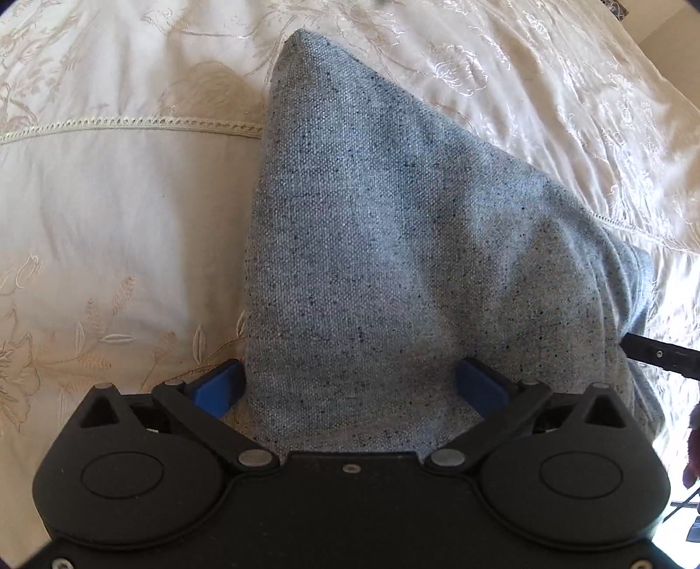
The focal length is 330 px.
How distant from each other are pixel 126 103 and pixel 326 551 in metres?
0.21

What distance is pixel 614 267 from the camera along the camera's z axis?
157 mm

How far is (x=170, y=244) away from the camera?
0.407 feet

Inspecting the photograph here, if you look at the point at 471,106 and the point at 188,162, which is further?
the point at 471,106

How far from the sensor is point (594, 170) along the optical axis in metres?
0.23

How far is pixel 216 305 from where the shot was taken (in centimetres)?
12.6

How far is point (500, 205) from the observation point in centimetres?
13.5

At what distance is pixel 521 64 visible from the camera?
0.23m

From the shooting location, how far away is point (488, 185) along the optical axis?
0.14m

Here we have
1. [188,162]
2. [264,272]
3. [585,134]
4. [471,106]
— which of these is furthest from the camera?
[585,134]

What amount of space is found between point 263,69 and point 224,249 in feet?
0.37

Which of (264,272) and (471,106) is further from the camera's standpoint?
(471,106)

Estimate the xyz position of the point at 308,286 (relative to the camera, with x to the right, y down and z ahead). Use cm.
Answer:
(-1.6, 0.1, 11.4)

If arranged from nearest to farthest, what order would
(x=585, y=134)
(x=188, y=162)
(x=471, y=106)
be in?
(x=188, y=162), (x=471, y=106), (x=585, y=134)

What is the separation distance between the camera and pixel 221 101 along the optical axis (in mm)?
143

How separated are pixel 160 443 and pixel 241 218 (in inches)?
4.07

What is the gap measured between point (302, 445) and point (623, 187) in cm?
36.4

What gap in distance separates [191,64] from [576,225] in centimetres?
24.0

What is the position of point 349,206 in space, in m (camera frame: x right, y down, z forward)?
(-0.002, -0.028, 0.117)

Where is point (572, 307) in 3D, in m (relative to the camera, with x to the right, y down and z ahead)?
(0.104, 0.012, 0.130)

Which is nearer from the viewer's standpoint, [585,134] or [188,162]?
[188,162]

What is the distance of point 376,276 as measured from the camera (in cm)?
11.9

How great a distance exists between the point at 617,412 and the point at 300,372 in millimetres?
105
